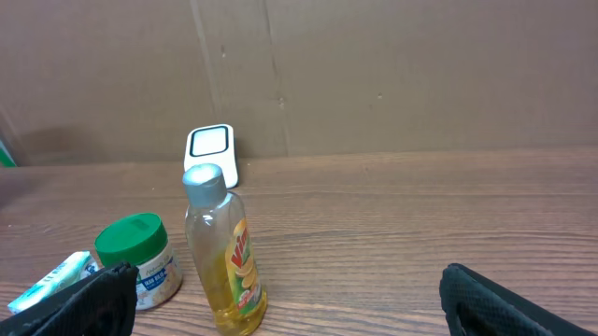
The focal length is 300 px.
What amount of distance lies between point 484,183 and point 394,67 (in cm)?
24.6

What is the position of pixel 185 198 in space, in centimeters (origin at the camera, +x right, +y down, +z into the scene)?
(-19.9, 5.7, 54.2)

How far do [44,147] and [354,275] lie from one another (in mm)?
902

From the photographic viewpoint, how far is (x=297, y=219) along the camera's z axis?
1.451 feet

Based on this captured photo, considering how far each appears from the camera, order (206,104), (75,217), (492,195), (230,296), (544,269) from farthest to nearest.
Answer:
1. (206,104)
2. (75,217)
3. (492,195)
4. (544,269)
5. (230,296)

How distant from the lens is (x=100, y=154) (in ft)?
2.56

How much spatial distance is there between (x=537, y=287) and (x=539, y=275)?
18 millimetres

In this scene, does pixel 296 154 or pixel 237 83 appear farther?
pixel 296 154

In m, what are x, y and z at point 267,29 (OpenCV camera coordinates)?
(-0.053, -0.254, 0.557)

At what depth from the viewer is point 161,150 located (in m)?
0.73

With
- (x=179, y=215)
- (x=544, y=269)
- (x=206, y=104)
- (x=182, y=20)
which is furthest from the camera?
(x=206, y=104)

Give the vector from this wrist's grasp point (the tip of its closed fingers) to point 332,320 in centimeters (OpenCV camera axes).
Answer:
(3.4, 11.2, 19.2)

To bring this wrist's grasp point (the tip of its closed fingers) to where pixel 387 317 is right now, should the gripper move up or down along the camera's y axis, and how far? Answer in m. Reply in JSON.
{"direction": "down", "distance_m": 0.107}

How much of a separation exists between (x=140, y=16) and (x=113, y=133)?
0.30 m

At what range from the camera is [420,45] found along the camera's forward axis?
0.52 meters

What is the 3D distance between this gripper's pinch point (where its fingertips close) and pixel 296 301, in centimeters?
24.1

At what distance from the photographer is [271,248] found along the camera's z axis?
1.283 feet

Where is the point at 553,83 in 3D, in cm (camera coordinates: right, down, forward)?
(43.1, -14.0, 50.2)

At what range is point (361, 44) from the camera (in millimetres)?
537

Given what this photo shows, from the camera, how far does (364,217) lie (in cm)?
42.7

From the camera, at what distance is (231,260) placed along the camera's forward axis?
0.25 m

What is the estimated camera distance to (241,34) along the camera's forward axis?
57.0cm

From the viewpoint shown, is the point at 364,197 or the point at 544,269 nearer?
the point at 544,269

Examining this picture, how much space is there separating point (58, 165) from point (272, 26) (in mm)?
715

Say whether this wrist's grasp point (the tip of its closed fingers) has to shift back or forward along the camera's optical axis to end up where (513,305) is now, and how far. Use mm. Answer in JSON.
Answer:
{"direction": "back", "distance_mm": 28}

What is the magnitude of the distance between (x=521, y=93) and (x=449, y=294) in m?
0.57

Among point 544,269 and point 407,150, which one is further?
point 407,150
